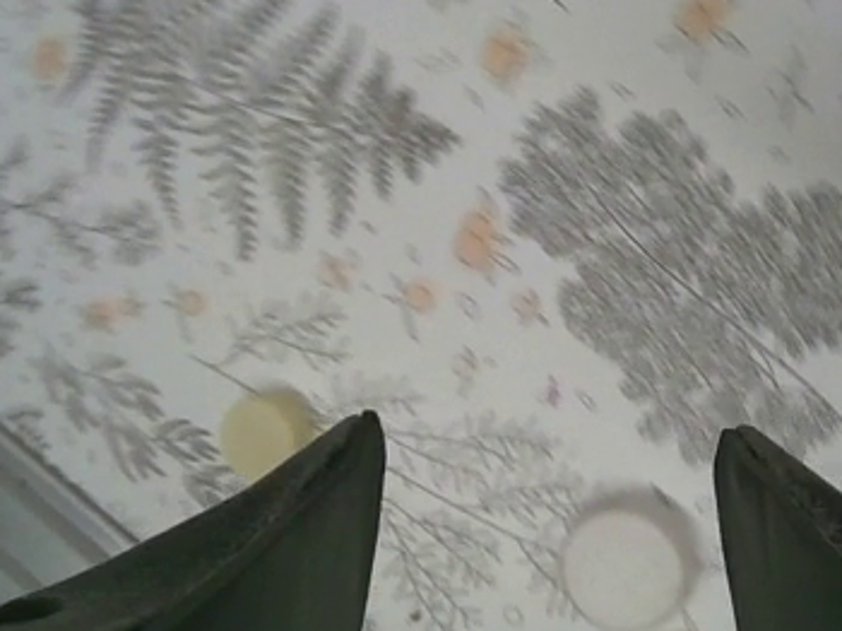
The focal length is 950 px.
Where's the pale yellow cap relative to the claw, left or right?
Left, no doubt.
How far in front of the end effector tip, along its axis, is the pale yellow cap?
About 10.0 cm along the axis.
